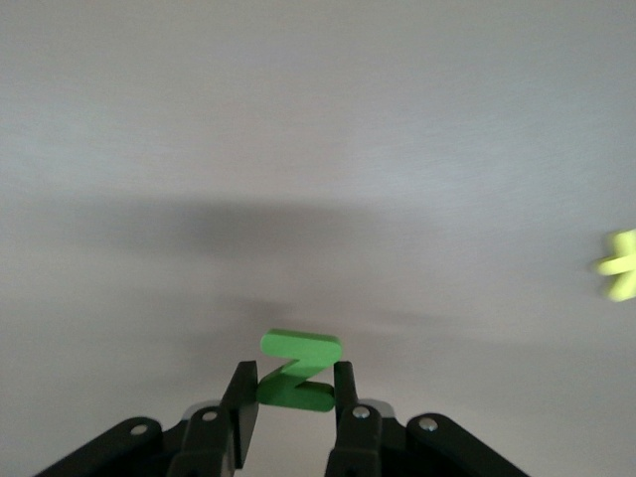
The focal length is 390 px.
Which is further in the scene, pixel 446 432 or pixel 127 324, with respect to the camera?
pixel 127 324

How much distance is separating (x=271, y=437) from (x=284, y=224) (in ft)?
0.44

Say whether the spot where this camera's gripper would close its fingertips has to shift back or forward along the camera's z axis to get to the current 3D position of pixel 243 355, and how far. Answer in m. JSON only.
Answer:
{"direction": "forward", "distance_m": 0.068}

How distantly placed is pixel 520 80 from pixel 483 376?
6.52 inches

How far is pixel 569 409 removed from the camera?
8.68 inches

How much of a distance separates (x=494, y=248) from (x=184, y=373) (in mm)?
198

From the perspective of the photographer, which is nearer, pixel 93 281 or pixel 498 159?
pixel 498 159

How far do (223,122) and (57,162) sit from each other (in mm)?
105

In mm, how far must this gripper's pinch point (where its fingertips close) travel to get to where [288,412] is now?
85

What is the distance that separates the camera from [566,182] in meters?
0.21

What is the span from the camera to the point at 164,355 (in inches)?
9.31

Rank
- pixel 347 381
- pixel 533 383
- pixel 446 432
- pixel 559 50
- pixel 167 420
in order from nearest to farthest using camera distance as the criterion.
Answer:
1. pixel 446 432
2. pixel 347 381
3. pixel 559 50
4. pixel 533 383
5. pixel 167 420

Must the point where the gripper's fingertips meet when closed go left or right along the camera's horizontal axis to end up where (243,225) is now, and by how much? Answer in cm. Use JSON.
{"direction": "left", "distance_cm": 3.3}

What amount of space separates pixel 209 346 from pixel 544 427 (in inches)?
8.03

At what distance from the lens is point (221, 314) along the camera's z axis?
0.756ft

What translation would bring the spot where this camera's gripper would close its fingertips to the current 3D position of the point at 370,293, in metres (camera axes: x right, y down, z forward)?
(0.040, -0.029, 0.058)

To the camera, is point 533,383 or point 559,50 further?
point 533,383

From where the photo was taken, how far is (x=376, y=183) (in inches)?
8.46

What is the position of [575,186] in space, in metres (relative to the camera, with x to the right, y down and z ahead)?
(0.139, -0.029, 0.207)

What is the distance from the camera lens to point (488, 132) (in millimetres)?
207

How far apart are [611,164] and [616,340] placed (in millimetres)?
98

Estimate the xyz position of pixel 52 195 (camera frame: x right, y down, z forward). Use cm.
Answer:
(-16.2, -2.7, 23.1)

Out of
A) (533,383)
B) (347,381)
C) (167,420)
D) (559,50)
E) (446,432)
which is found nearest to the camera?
(446,432)

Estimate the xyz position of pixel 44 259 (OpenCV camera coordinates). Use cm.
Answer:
(-17.1, 1.2, 23.6)

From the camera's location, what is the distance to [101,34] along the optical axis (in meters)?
0.22

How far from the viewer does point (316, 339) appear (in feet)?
0.47

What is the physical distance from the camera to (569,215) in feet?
0.68
